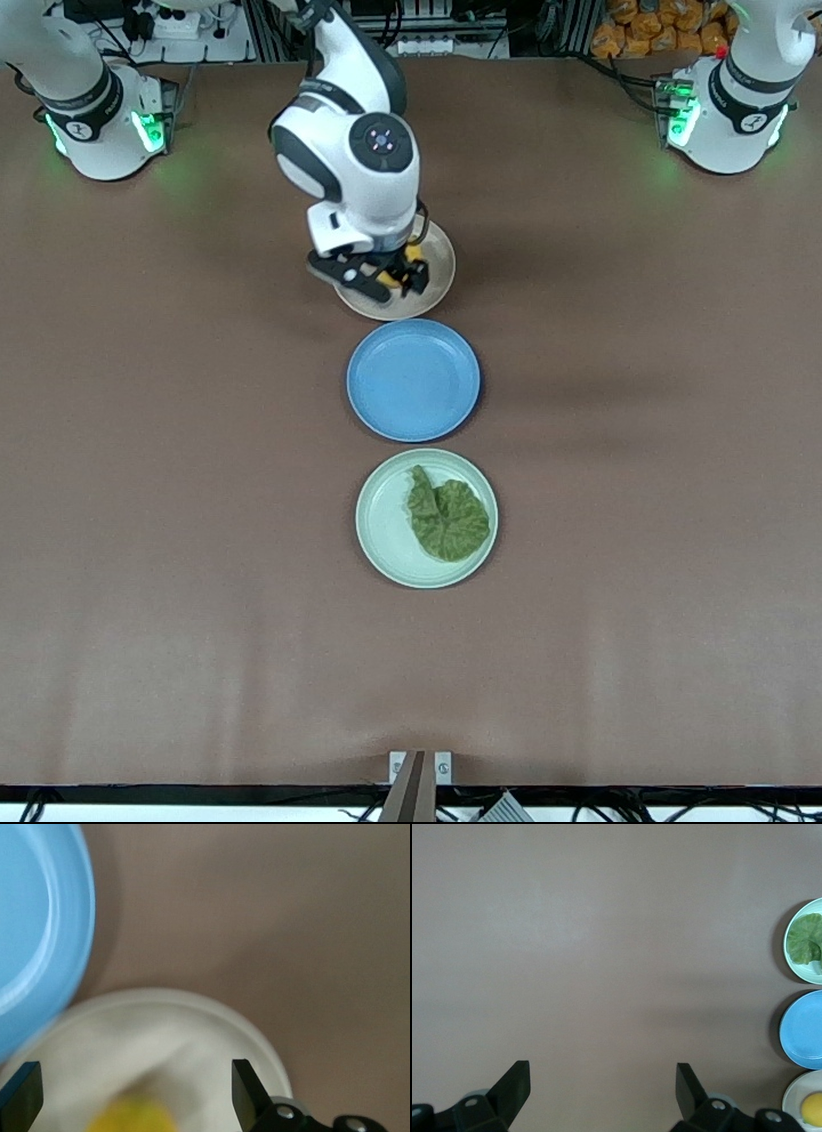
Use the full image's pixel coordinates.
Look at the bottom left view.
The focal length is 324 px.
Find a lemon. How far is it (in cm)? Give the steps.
Pixel: (133, 1126)
Edges: (93, 1120), (173, 1120)
Size in pixels = 173 - 93 = 80 px
Actual size ≈ 5.3 cm
Distance = focal length * actual size / size in pixels = 324 * 5.3 / 80 = 21.5 cm
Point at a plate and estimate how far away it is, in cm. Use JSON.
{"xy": [165, 1025], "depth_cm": 20.9}
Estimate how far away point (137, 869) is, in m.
0.19
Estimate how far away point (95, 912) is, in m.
0.20
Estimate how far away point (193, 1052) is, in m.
0.21
